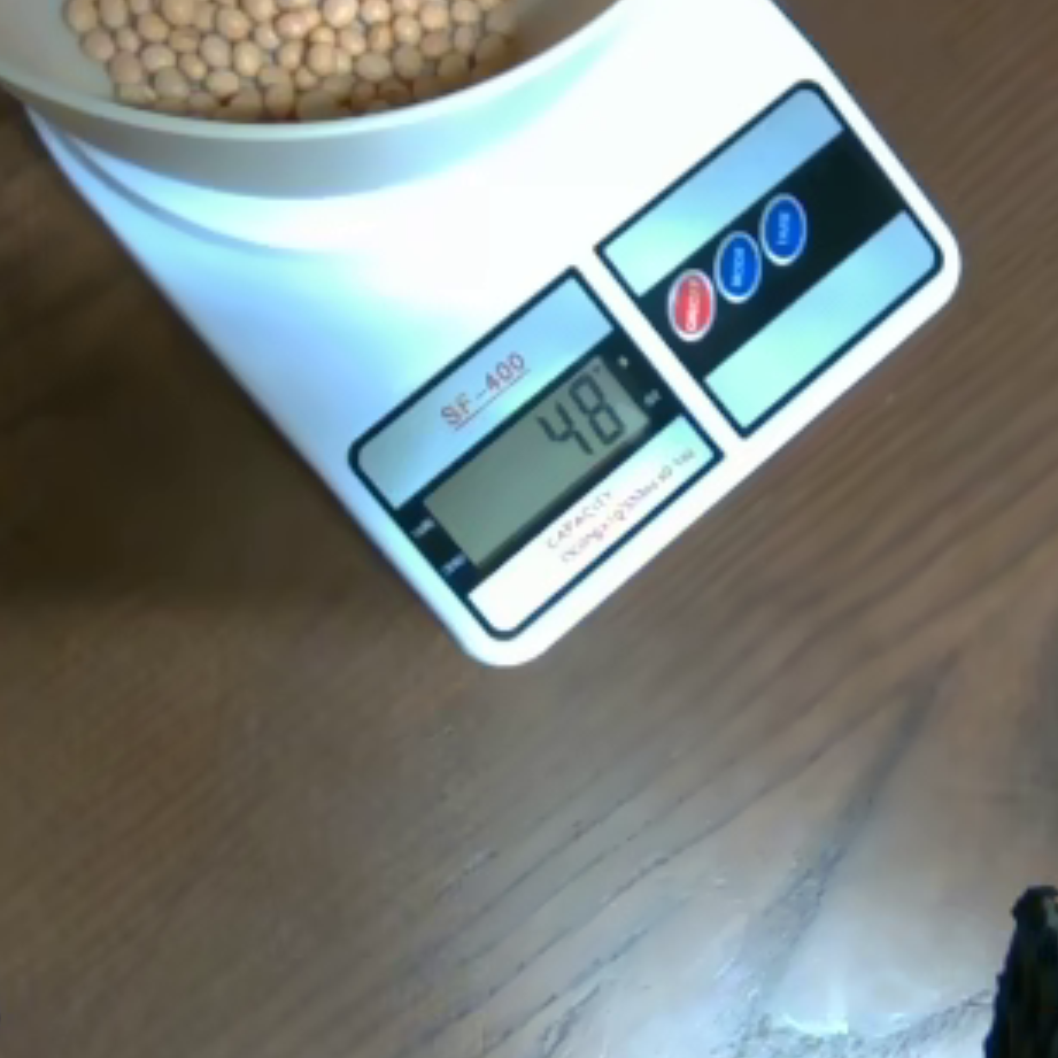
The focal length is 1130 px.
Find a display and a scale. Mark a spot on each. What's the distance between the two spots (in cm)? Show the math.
Display: pixel (570, 435), depth ≈ 25.3 cm
Scale: pixel (539, 339), depth ≈ 25.2 cm
Difference in the image plane ≈ 2.3 cm
Depth difference = 25.3 - 25.2 = 0.1 cm
Distance = √(difference in the image plane² + depth difference²) = √(2.3² + 0.1²) = 2.3 cm
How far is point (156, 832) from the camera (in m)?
0.26
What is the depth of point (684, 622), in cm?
26.8
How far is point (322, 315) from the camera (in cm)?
24.7
